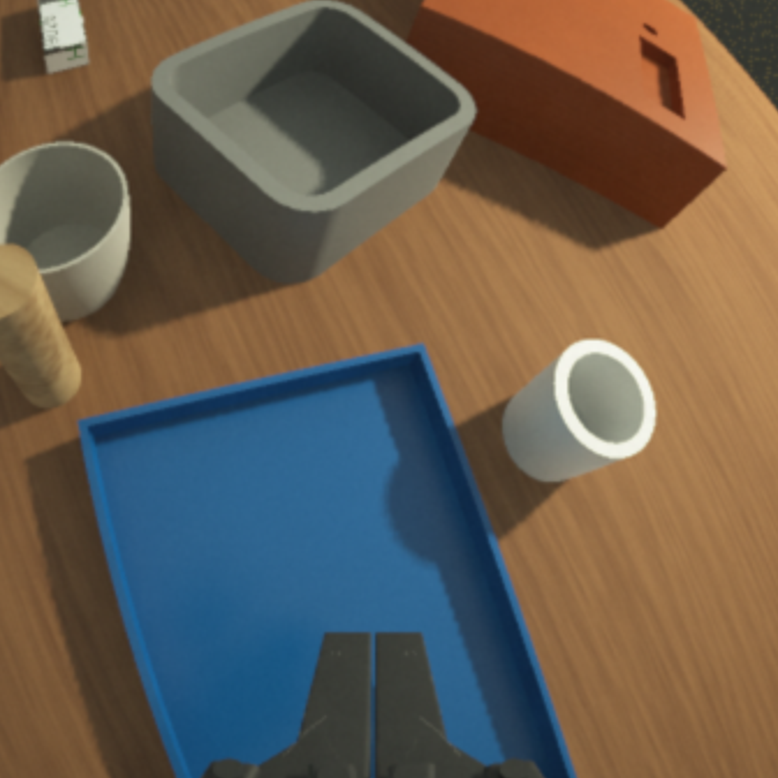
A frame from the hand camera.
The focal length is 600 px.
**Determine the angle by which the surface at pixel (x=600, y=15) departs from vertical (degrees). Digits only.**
90

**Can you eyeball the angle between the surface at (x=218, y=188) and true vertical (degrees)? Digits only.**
0

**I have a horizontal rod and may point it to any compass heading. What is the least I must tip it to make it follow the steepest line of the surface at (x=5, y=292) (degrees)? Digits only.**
0

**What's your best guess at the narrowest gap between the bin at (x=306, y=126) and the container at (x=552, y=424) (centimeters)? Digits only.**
8.1

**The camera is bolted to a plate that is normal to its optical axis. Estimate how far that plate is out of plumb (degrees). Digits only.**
63

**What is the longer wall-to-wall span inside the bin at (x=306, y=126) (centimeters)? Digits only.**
8.9

